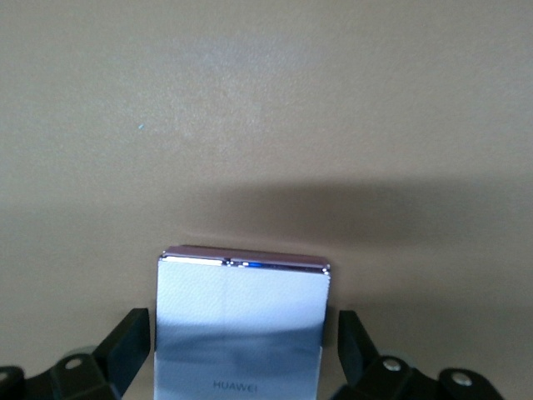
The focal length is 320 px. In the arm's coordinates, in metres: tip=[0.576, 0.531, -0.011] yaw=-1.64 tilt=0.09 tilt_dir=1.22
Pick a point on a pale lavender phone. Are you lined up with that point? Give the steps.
Pale lavender phone: pixel (241, 321)
Where the gripper would land: (247, 318)
Offset right in the image ≈ 0.002 m
Offset up in the image ≈ 0.011 m
Image right, in the arm's axes = (cos(yaw), sin(yaw)) = (cos(-1.64), sin(-1.64)) = (-0.069, -0.998)
Image up, in the arm's axes = (-sin(yaw), cos(yaw)) = (0.998, -0.069)
Move = offset right * image right + offset up * image up = 0.002 * (-0.069, -0.998) + 0.011 * (0.998, -0.069) = (0.011, -0.003) m
Target = tip + move = (0.576, 0.531) + (0.011, -0.003) = (0.587, 0.528) m
Length of the move = sqrt(0.011^2 + (-0.003)^2) = 0.011 m
Lined up (within 0.02 m)? 0.011 < 0.02, so yes
